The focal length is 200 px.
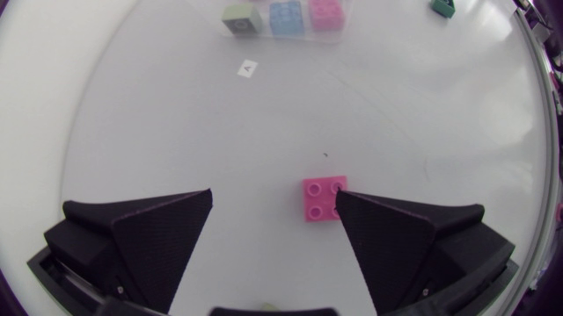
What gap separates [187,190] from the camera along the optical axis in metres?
0.175

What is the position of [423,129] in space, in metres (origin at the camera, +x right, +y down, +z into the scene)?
(0.132, -0.012, 0.139)

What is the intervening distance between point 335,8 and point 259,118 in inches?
5.42

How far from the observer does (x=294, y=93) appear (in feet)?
0.558

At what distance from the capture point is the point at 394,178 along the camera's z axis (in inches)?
5.47

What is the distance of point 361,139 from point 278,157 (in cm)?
7.0

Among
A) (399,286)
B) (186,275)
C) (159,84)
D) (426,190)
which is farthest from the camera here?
(159,84)

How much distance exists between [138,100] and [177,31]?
0.362ft

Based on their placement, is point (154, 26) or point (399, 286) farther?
point (154, 26)

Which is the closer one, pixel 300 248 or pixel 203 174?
pixel 300 248

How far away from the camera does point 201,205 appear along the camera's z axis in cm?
9.2

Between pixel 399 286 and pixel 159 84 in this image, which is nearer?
pixel 399 286

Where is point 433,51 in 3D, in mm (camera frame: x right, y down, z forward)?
(174, -100, 147)

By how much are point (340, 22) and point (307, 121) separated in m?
0.119

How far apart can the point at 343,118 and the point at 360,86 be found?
0.112ft

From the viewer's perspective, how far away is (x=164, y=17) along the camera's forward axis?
0.243 meters

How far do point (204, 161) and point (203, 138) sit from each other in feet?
0.075

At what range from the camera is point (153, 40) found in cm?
23.5

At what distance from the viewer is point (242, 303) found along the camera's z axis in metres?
0.143

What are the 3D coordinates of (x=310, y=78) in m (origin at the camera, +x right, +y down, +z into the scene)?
(0.033, -0.058, 0.170)

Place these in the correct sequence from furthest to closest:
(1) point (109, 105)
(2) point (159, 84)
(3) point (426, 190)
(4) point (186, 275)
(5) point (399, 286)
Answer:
(1) point (109, 105) → (2) point (159, 84) → (4) point (186, 275) → (3) point (426, 190) → (5) point (399, 286)

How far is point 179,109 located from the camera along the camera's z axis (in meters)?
0.195

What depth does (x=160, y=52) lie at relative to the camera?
22.4cm
